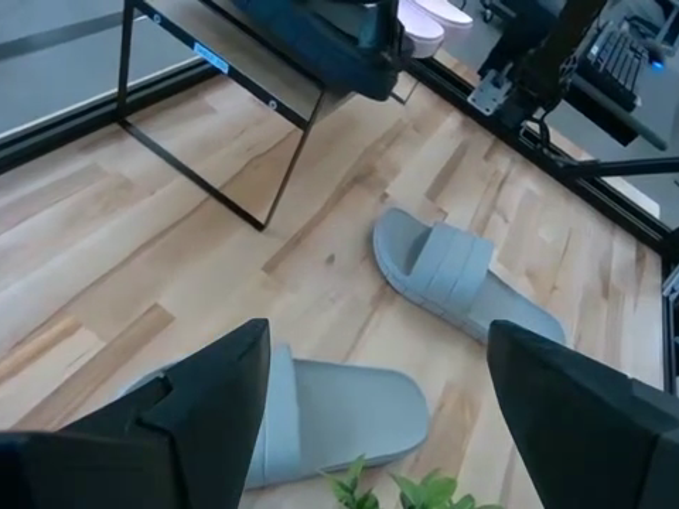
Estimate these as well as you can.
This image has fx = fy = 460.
[INFO] direct distance the spot at pixel (x=432, y=233)–the spot at pixel (x=623, y=106) (mm): 649
[INFO] the spot at pixel (x=531, y=105) depth value (mm): 746
[INFO] viewer distance to the spot at pixel (x=623, y=106) (mm): 896
[INFO] lens-to-spot at pixel (x=607, y=444) distance (mm): 67
[INFO] direct distance the spot at pixel (x=82, y=330)–the spot at pixel (x=607, y=444) (mm): 370
[INFO] distance camera to the spot at pixel (x=292, y=45) (mm): 376
[INFO] farther target (the spot at pixel (x=432, y=233), the spot at pixel (x=82, y=330)): spot at pixel (x=432, y=233)
[INFO] the spot at pixel (x=245, y=192) observed depth (mm): 486
